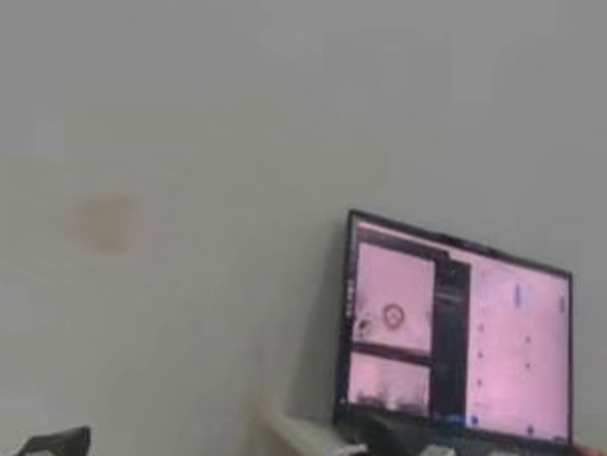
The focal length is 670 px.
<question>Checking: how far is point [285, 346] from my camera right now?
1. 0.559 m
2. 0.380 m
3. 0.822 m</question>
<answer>3</answer>
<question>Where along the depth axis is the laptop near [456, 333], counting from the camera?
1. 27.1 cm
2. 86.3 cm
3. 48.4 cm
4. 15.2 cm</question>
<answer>2</answer>
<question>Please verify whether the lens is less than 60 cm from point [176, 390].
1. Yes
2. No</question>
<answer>2</answer>
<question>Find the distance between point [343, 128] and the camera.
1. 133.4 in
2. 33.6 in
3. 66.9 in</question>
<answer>2</answer>
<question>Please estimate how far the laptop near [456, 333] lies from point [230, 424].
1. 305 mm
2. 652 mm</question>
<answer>1</answer>
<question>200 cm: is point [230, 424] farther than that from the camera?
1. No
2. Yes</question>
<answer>1</answer>
